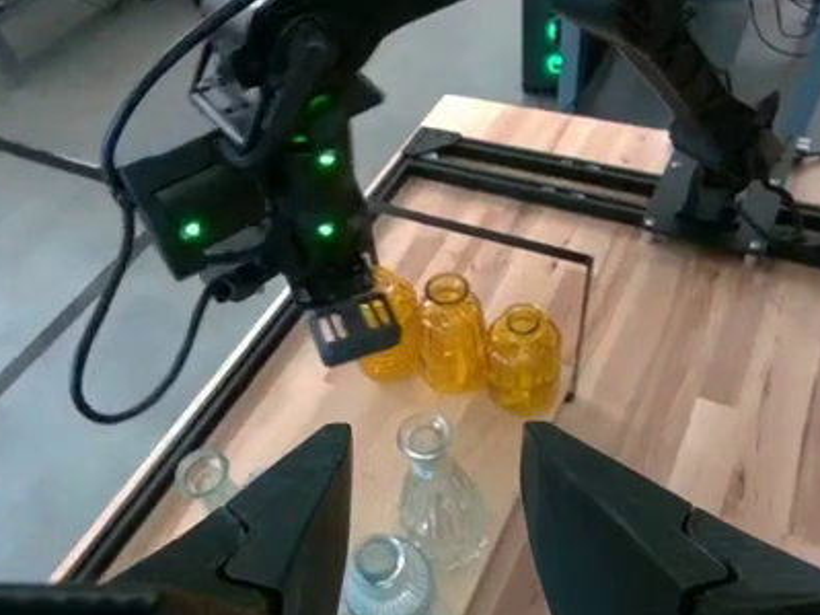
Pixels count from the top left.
distance left right from fingers to the yellow vase at (x=525, y=352) in m? 0.098 metres right
Robot, how far forward along the approach axis is the yellow vase at (x=525, y=352) from your fingertips in m? 0.387 metres
